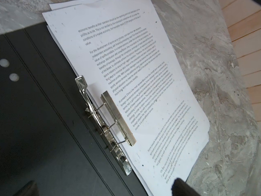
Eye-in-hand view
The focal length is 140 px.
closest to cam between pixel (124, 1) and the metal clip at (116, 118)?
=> the metal clip at (116, 118)
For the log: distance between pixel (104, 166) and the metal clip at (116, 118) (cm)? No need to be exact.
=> approx. 6 cm
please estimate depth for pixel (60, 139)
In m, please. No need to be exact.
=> approx. 0.13 m
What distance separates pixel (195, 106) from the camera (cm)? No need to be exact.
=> approx. 32 cm
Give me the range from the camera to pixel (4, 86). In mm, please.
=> approx. 109 mm
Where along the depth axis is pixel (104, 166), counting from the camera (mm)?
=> approx. 159 mm
